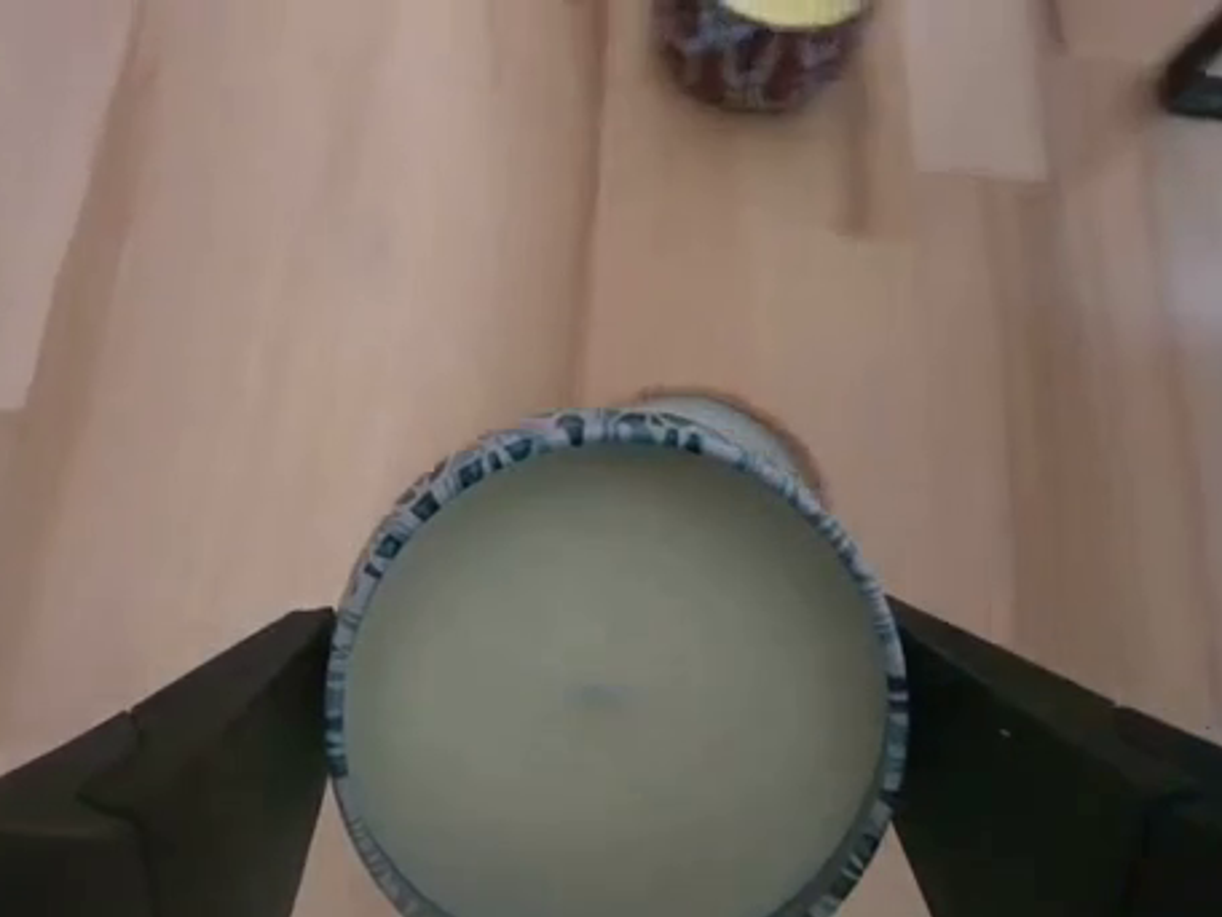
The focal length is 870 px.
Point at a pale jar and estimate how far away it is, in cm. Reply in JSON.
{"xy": [617, 711], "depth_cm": 9.2}
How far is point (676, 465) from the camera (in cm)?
8.8
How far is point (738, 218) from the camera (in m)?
0.25
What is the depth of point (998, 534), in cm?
22.2
